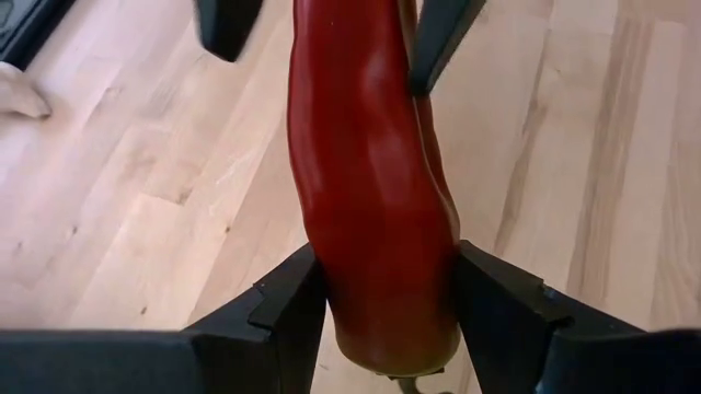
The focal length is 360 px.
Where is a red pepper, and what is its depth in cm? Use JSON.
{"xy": [378, 208], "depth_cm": 8.4}
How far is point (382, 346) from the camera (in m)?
0.093
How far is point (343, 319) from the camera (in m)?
0.096
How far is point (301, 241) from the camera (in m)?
0.261
